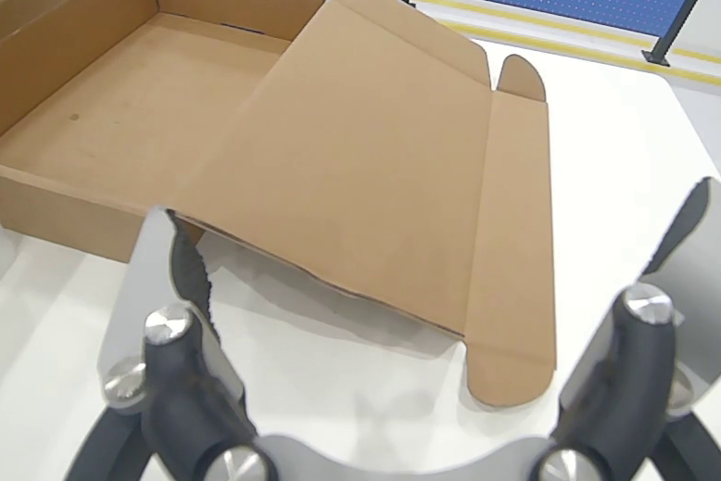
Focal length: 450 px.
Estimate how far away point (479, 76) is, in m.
0.500
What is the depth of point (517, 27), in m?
2.417
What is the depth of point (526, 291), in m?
0.328
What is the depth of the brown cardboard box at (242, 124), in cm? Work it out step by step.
True span ≈ 48.4 cm
Edge pixels: (7, 38), (550, 238)
Span in the image = √((550 - 7)² + (238 - 38)²) = 579 px
Distance = focal length · true span / span in the image = 450 · 48.4 / 579 = 37.6 cm
